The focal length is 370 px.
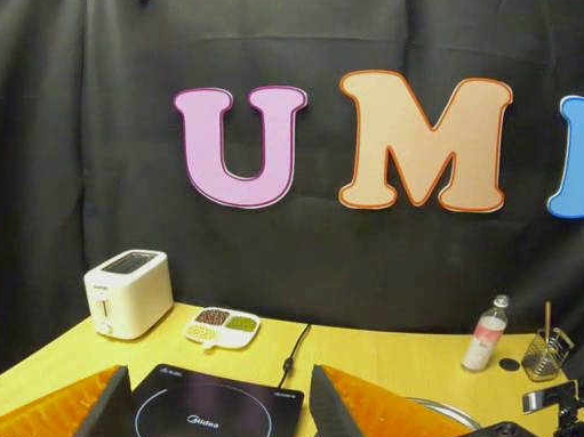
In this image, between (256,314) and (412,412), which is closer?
(412,412)

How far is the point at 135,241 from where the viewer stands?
873 mm

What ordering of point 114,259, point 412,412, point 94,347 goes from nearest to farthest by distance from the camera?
point 412,412, point 94,347, point 114,259

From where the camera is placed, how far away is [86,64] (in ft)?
2.464

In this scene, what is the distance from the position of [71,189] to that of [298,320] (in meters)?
0.666

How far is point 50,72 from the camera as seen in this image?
0.681 meters

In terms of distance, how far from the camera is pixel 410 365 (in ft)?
2.143

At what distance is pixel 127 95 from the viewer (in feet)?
2.481

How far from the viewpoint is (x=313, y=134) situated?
705mm

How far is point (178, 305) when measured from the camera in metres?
0.865

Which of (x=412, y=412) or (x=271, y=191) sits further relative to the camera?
(x=271, y=191)

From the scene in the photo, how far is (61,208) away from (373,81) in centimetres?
77.3

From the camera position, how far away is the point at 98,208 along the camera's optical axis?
0.819 metres

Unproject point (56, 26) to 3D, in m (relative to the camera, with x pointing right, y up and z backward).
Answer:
(-0.574, 0.568, -0.667)

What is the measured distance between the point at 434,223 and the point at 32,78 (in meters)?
0.974

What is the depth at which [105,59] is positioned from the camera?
0.739 m

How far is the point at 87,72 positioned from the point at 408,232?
880mm

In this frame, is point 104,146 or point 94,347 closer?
point 94,347

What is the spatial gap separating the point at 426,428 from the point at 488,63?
0.742 metres

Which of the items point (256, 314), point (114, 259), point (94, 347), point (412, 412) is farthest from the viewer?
point (256, 314)

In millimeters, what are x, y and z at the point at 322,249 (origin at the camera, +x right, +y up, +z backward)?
(67, -74, -778)

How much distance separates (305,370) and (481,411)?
351 mm

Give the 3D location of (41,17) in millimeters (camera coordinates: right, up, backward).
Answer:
(-597, 586, -623)
